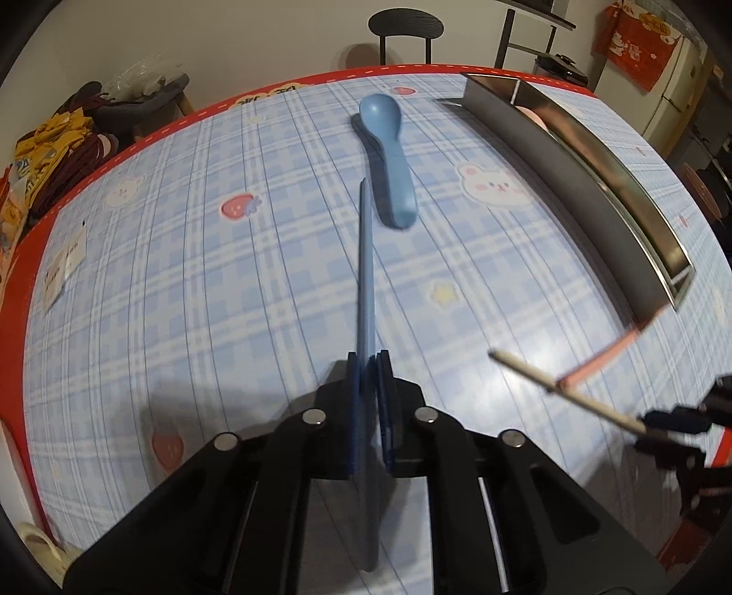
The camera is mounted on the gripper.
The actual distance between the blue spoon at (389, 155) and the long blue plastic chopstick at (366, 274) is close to 8 cm.
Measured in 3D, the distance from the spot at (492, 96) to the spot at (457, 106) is 6 cm.
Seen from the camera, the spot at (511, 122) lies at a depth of 19 cm.
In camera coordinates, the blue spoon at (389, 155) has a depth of 17 cm.
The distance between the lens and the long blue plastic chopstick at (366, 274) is 15 cm.
